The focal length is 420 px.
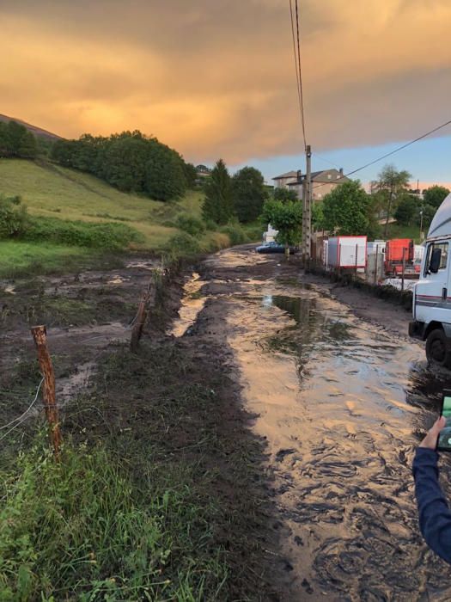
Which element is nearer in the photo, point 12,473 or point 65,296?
point 12,473

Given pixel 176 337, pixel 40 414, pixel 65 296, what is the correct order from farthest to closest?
pixel 65 296
pixel 176 337
pixel 40 414

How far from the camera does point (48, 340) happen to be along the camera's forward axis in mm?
11078

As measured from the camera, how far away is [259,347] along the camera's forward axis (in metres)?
12.1

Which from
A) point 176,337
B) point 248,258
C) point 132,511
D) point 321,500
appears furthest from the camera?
point 248,258

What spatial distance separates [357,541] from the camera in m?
4.18

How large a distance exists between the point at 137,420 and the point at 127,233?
37.7m

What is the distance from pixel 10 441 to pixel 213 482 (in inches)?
91.6

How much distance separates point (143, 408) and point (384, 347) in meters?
8.02

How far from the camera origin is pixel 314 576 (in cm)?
376

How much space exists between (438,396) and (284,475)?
4.31 metres

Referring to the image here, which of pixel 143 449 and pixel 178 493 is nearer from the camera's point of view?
pixel 178 493

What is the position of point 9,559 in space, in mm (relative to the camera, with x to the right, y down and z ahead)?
(-1457, 1744, 2824)

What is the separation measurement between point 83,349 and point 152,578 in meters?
7.67

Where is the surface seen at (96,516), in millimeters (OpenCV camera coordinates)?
(-1123, 1875, 3643)

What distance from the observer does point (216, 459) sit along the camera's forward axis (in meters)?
5.49

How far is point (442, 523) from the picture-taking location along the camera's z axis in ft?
6.79

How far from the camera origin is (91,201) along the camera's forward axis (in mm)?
69188

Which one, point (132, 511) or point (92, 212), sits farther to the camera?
point (92, 212)

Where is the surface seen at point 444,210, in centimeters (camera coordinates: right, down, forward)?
(501, -207, 956)

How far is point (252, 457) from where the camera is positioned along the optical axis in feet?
19.1

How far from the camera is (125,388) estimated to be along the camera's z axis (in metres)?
7.44

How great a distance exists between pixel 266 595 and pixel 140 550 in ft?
3.73
